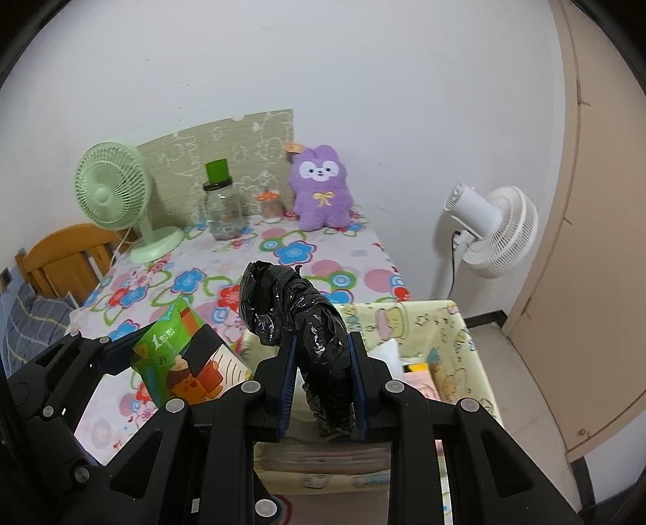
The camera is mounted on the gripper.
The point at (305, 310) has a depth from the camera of eleven centimetres.
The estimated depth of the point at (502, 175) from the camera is sixty-six centimetres.
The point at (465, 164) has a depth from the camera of sixty-four centimetres.
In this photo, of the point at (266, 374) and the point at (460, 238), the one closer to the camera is the point at (266, 374).
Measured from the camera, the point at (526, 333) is ninety-three centimetres away.
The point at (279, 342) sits thirteen centimetres from the camera.
